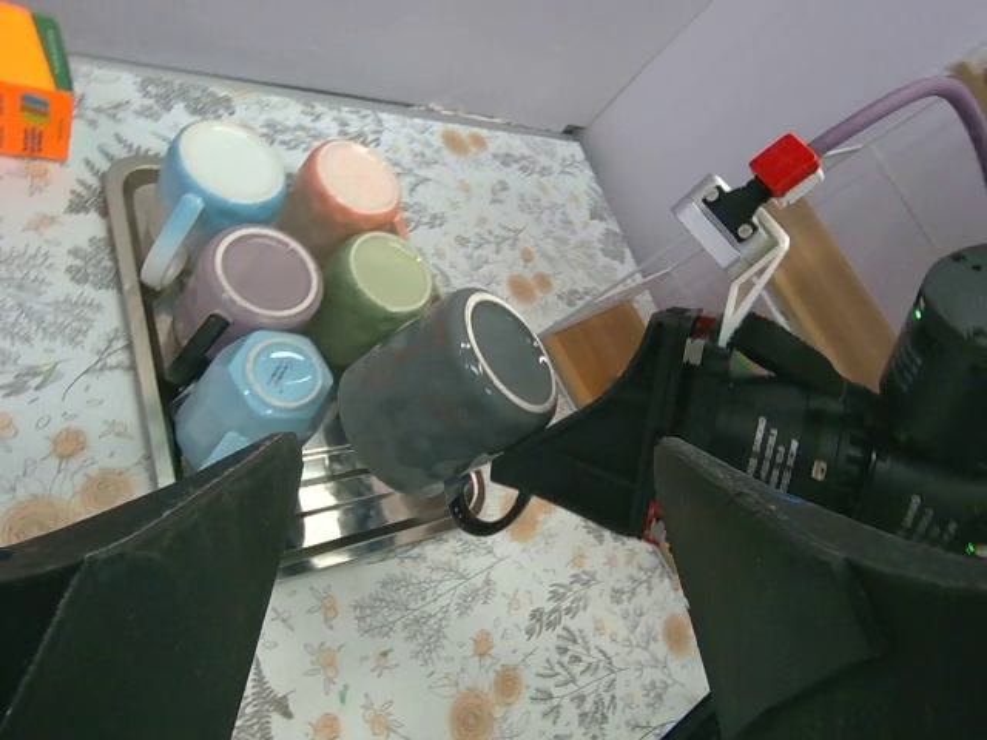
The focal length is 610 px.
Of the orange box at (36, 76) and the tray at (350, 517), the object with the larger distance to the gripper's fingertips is the orange box.
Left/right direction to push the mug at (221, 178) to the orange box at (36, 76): left.
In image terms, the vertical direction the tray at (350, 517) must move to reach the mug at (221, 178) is up.
